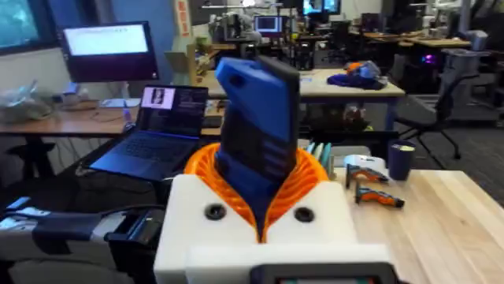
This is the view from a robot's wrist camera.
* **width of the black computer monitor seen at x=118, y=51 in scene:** 35.6 centimeters
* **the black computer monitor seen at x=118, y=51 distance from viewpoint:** 185.6 centimeters
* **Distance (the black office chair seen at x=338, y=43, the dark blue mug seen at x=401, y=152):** 538.6 centimeters
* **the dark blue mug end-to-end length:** 12.3 centimeters
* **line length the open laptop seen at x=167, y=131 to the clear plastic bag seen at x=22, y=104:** 119.3 centimeters
